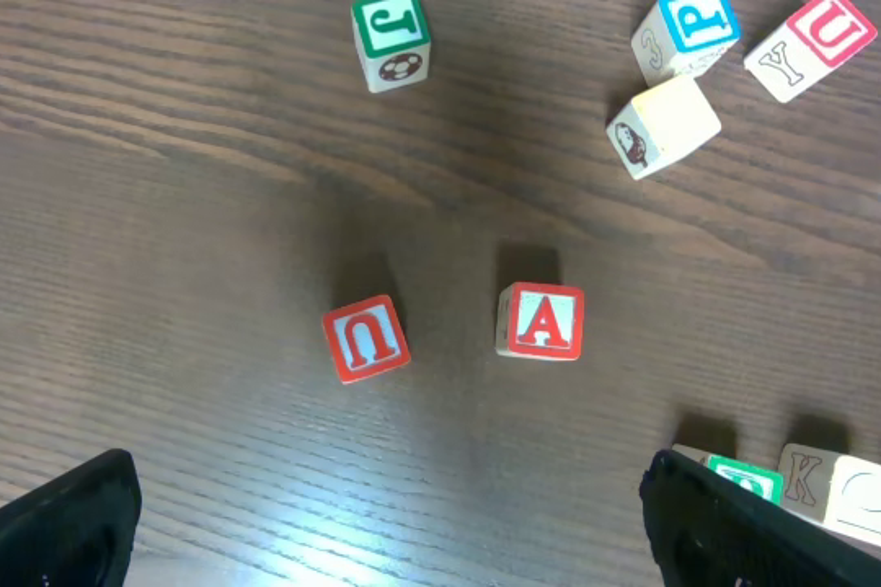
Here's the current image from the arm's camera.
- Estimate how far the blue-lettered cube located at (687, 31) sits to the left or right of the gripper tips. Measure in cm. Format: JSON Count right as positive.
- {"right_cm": 13.4}
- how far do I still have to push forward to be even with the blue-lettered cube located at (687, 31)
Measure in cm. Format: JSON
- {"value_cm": 19.0}
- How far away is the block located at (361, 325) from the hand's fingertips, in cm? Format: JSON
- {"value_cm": 12.5}
